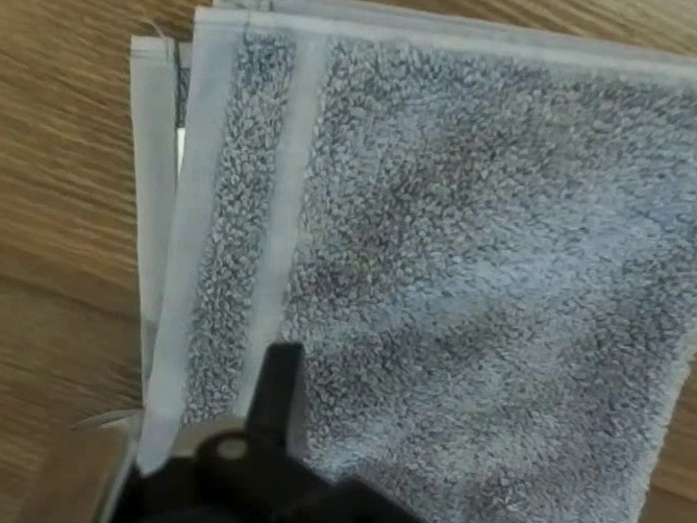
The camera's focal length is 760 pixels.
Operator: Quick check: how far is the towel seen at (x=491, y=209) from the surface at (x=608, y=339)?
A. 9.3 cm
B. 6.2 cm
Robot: B
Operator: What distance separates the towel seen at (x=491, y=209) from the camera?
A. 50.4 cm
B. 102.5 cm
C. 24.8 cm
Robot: C
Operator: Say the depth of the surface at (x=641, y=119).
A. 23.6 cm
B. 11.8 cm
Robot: A
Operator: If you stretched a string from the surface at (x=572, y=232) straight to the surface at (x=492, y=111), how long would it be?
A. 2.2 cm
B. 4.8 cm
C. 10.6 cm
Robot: B
